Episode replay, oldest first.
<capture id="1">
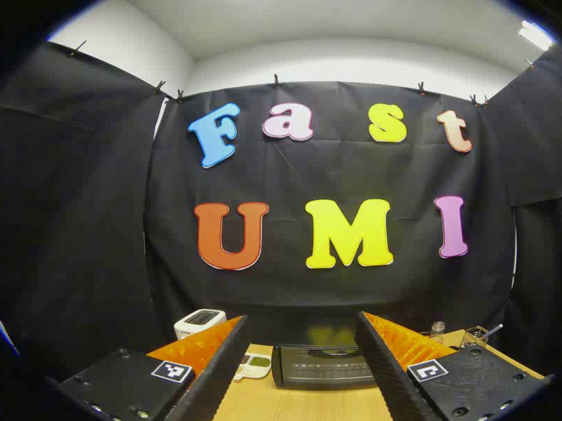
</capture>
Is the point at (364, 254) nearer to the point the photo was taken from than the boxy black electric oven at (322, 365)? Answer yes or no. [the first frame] no
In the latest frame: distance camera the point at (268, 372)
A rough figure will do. About 50 cm.
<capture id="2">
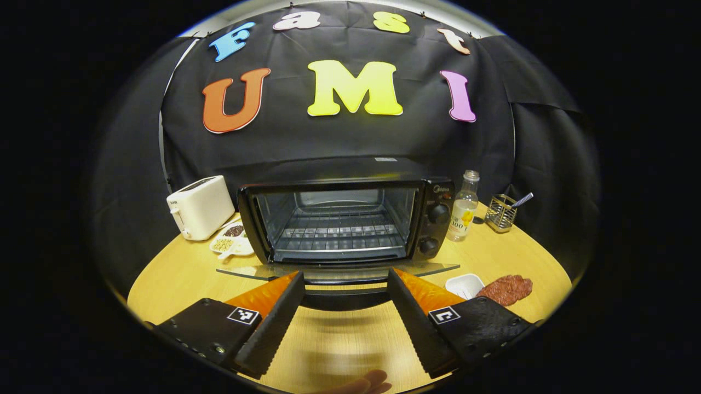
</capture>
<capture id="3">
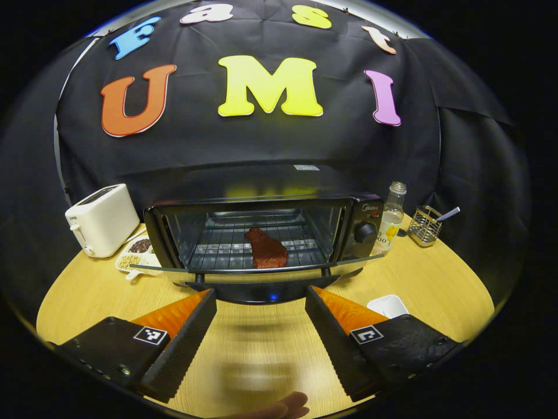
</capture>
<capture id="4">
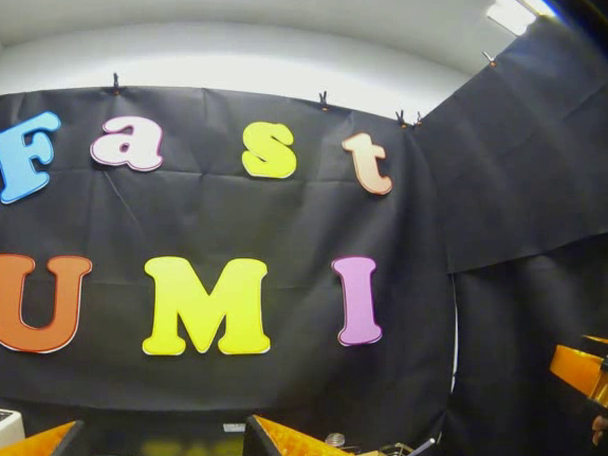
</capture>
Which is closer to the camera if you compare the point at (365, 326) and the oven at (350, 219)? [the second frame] It's the point at (365, 326).
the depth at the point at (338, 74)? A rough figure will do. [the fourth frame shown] It's roughly 174 cm from the lens.
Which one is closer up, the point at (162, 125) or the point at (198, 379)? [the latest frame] The point at (198, 379), by the look of it.
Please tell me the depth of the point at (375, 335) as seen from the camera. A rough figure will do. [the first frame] Roughly 10 cm.
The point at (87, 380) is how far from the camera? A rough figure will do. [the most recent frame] It's 60 cm away.
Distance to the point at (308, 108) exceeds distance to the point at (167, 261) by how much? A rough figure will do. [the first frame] Looks like 14 cm.
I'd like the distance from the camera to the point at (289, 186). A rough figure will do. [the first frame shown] Its depth is about 89 cm.
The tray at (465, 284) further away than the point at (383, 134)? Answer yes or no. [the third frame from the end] no
